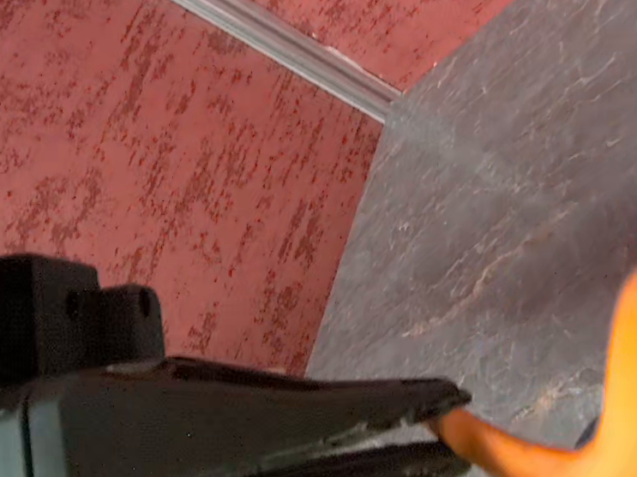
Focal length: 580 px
[request] Find the distance between the spot at pixel (125, 159) and the camera.
[reply] about 683 millimeters
[request] What depth does the camera see the spot at pixel (365, 170) at?
[reply] about 780 millimeters
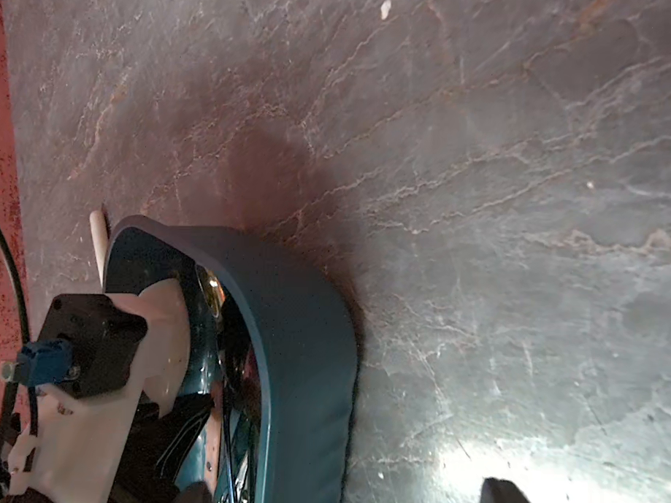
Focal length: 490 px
[request] Find the distance between the spot at pixel (585, 12) and the camera.
[reply] about 154 millimeters
[request] What depth does the camera see the spot at pixel (381, 322) at?
[reply] about 231 millimeters
